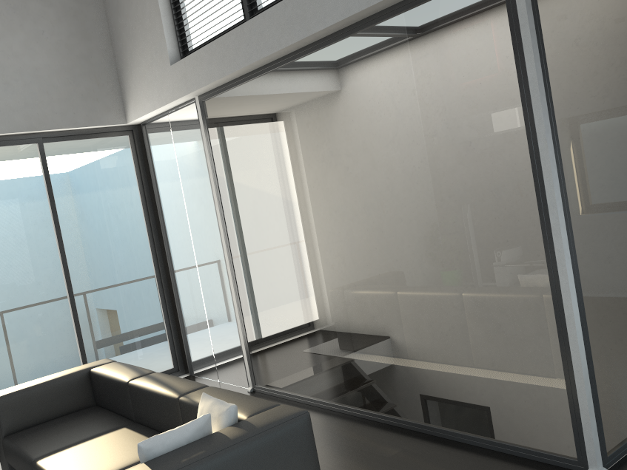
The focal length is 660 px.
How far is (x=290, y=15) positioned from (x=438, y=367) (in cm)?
250

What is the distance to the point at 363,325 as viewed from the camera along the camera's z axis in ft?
15.2

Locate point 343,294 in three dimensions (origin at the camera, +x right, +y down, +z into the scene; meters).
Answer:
(0.21, 0.43, 4.73)

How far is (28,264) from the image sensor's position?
6.14 meters

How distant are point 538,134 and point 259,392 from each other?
142 inches

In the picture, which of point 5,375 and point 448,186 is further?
point 5,375

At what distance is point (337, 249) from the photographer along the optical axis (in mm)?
4684

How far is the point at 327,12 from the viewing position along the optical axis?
161 inches

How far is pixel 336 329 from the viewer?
487 cm

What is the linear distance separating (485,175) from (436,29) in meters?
0.87

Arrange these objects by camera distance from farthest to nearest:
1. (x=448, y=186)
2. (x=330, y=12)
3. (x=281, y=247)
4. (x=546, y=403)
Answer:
(x=281, y=247), (x=330, y=12), (x=448, y=186), (x=546, y=403)

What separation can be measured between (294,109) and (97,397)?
261 cm

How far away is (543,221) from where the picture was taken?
336 centimetres

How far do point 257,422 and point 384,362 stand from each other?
159 cm

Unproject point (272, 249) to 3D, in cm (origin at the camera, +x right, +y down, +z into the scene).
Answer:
(-33, 12, 533)

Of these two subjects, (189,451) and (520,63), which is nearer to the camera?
(189,451)

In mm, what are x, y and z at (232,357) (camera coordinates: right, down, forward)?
(-759, 1153, 6192)

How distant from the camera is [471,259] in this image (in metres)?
3.77

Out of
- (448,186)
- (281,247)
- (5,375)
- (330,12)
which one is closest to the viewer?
(448,186)

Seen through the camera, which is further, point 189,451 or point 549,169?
point 549,169

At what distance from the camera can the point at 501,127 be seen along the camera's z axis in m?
3.45

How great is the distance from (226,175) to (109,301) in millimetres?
1998

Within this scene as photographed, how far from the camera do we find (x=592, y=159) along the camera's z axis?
3.53 metres
